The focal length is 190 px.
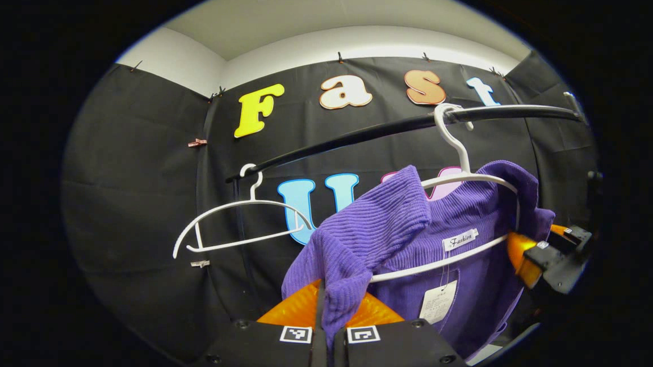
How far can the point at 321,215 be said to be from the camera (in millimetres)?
717

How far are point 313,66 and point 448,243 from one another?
1101mm

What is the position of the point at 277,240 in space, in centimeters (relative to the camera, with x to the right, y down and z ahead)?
(-21.4, 28.2, 73.7)

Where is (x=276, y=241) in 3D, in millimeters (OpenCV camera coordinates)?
(-220, 286, 738)

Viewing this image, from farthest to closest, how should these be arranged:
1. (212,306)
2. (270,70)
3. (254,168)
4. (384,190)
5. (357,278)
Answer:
(270,70), (212,306), (254,168), (384,190), (357,278)

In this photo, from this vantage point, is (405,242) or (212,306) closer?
(405,242)

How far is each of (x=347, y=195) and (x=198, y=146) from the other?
3.007 ft

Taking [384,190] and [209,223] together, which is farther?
[209,223]

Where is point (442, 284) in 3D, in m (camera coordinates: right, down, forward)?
(0.142, 0.138, 0.156)

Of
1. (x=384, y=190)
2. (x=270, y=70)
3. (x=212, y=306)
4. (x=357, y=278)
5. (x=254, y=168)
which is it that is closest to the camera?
(x=357, y=278)

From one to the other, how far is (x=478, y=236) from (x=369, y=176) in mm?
544

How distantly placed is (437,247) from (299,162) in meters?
0.666

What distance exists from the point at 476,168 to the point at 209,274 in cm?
147.0

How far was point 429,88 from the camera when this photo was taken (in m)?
0.669

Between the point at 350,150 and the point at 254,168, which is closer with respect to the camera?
the point at 254,168

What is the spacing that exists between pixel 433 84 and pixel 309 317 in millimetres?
1036

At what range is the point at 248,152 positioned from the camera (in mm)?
822

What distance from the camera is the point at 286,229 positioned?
2.391ft

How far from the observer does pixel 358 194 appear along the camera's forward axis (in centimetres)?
69.5

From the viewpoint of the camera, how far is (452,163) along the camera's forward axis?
2.022 ft

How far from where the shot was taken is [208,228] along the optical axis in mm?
810

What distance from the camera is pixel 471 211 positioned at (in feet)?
0.560

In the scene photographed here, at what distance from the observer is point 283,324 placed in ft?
0.212
